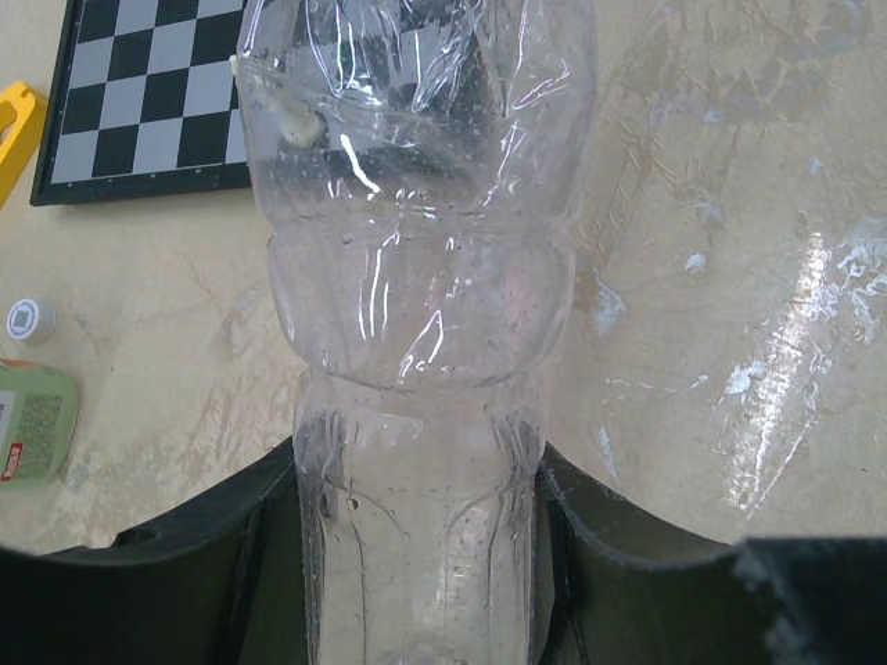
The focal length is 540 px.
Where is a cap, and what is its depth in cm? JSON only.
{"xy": [29, 322], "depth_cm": 36.3}
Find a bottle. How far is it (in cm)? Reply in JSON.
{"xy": [38, 395], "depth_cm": 32.4}
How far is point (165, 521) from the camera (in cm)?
7.9
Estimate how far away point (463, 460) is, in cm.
8.4
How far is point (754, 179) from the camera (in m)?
0.260
